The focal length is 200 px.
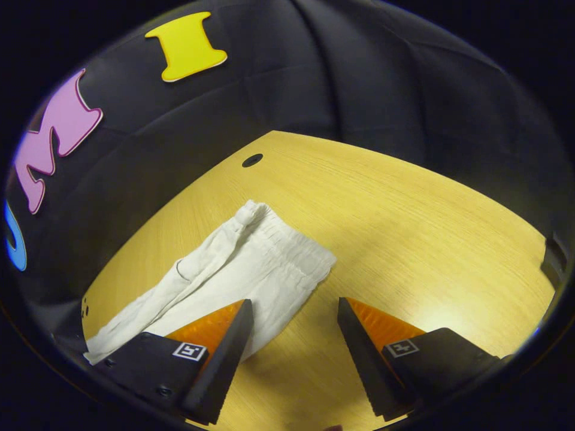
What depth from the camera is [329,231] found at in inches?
8.77

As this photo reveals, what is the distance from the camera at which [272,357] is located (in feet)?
0.45

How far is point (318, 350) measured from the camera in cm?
13.0

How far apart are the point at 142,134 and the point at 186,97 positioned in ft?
0.49

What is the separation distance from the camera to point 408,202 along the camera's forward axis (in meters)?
0.21

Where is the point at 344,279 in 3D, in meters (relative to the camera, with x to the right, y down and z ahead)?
(0.056, 0.072, 0.174)

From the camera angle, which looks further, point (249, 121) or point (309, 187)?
point (249, 121)

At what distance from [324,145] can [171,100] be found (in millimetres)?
393

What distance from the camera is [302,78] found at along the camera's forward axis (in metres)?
0.43

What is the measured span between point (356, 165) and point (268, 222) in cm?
17.9

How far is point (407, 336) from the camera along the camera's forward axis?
0.227 ft

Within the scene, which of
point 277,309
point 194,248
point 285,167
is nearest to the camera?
point 277,309

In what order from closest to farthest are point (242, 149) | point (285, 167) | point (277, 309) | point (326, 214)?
1. point (277, 309)
2. point (326, 214)
3. point (285, 167)
4. point (242, 149)

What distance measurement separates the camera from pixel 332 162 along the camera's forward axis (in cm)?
32.5

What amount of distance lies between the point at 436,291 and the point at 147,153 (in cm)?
60.2

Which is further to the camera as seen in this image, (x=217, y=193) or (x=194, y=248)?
(x=217, y=193)

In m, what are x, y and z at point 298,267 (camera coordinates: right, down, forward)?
(0.012, 0.063, 0.197)

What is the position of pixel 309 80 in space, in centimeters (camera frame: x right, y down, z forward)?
(6.4, -45.5, 43.3)

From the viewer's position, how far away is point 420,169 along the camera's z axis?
0.23 meters

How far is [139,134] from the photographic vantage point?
1.036 ft

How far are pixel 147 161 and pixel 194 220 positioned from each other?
239 millimetres

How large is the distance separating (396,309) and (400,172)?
21.8 cm

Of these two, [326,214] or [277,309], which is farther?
[326,214]
